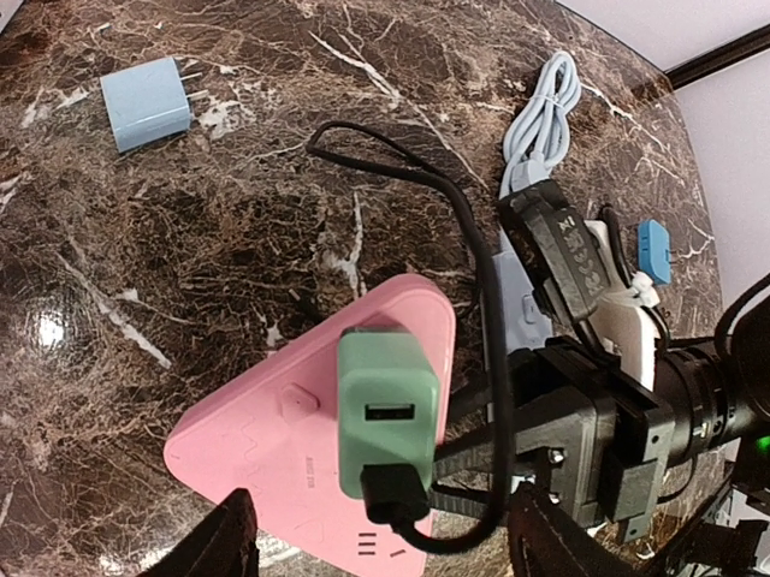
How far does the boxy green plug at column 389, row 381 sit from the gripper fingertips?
3.3 cm

